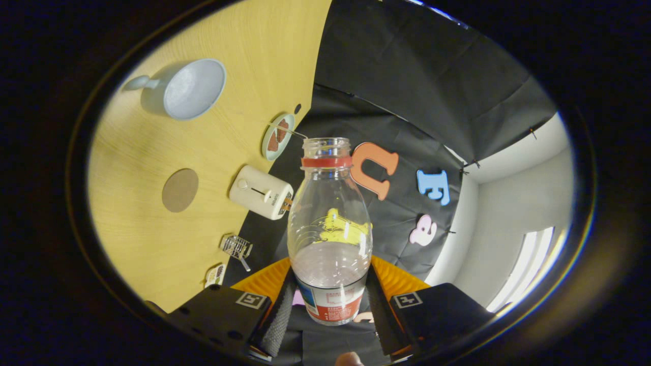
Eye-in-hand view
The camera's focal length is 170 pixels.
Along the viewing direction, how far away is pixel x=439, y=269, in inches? 44.8 inches.
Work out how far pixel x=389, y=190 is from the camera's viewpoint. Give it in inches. 37.9 inches.
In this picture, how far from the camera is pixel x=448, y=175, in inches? 44.5 inches.
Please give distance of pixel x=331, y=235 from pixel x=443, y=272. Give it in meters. 1.810 meters.
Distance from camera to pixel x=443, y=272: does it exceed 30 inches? Yes.
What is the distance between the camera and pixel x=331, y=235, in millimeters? 92 millimeters.
